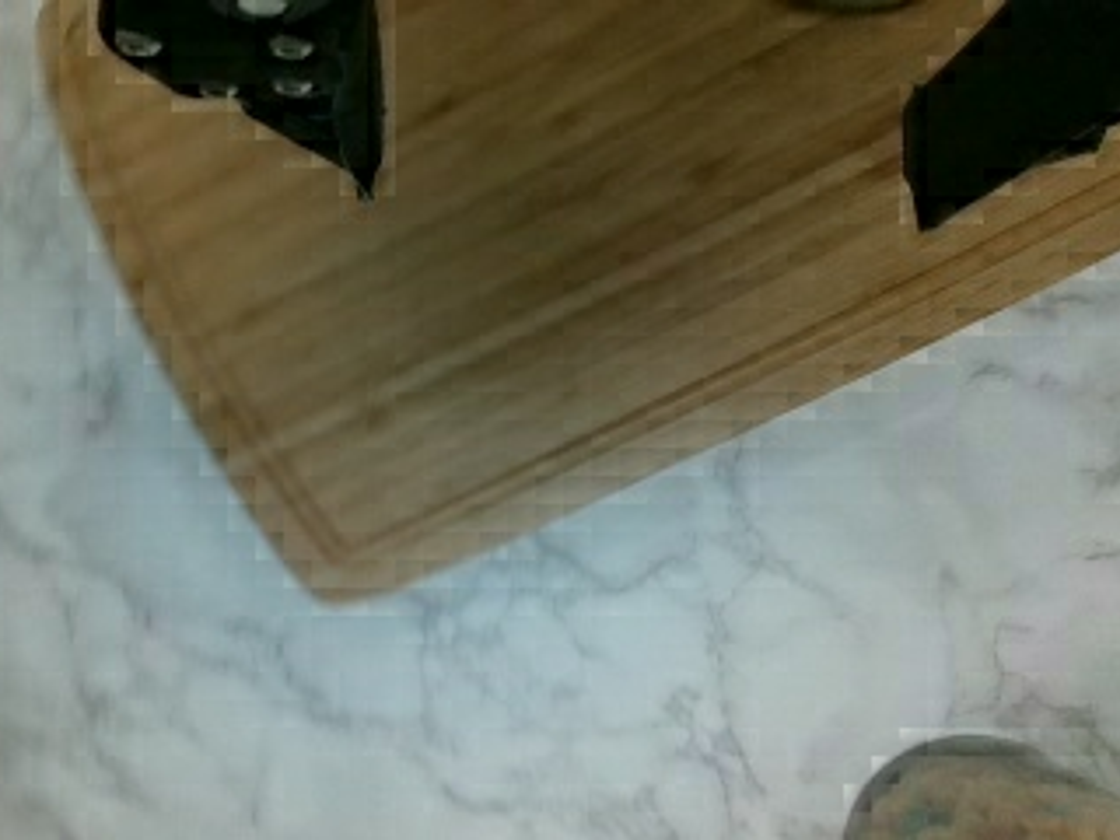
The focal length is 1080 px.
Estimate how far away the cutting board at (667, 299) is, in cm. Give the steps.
Real size ≈ 33.3 cm
Endpoints: (134, 299), (1020, 299)
Apparent size = 1020 − 134 = 886 px
Depth = focal length × real size ÷ apparent size = 1080 × 33.3 ÷ 886 = 40.6 cm
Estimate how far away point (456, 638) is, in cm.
42.6
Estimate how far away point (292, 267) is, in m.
0.43
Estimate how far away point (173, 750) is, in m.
0.44
